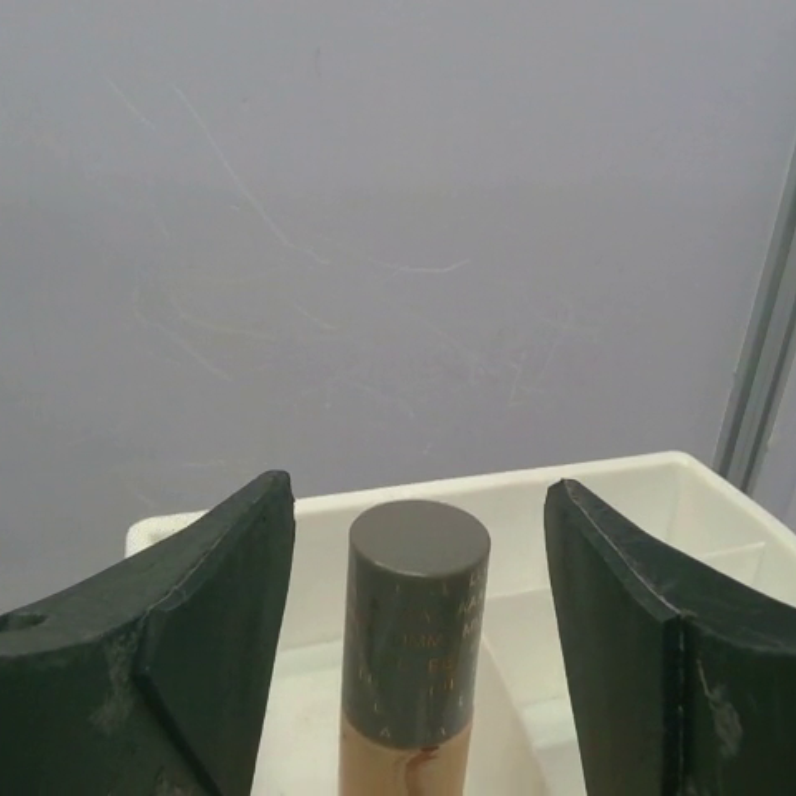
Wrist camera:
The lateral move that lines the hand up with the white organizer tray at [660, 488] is 0.10 m right.
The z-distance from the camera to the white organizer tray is 0.31 m.
